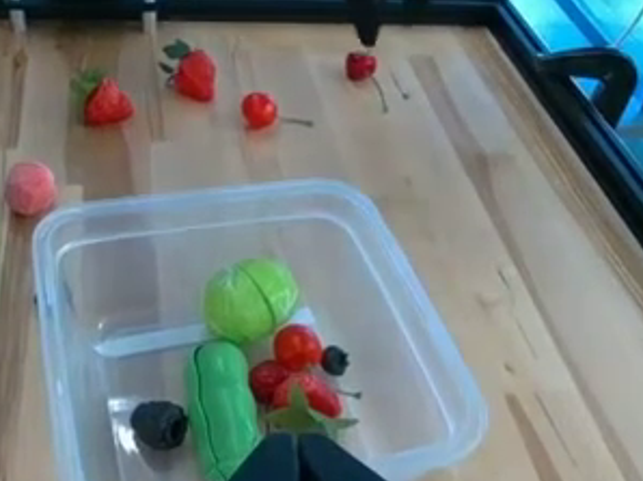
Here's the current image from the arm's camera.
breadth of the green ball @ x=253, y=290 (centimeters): 5
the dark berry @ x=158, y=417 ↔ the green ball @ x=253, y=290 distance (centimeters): 8
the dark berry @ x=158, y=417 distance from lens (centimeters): 33
